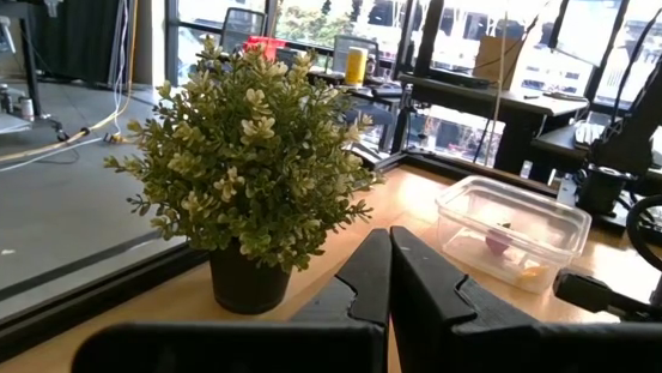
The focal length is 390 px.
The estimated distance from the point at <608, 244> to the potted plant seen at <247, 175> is 2.0 feet.
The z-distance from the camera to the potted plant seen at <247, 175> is 0.8 feet.
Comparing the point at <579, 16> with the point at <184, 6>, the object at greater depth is the point at <184, 6>.
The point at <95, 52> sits 12.7 feet from the camera.
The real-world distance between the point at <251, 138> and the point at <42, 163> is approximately 10.7 feet.
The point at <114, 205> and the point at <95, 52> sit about 7.5 feet from each other.
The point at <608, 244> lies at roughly 1.9 feet from the camera.
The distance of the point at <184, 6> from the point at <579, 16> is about 13.6 feet.
